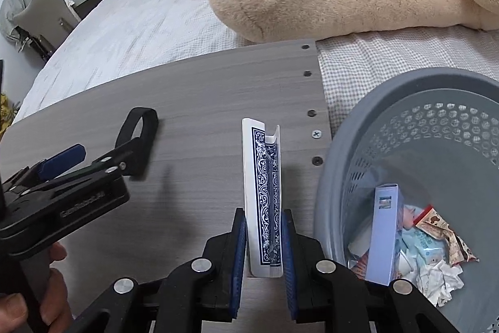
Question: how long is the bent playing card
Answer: 8.4 centimeters.

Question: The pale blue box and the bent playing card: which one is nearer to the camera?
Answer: The bent playing card.

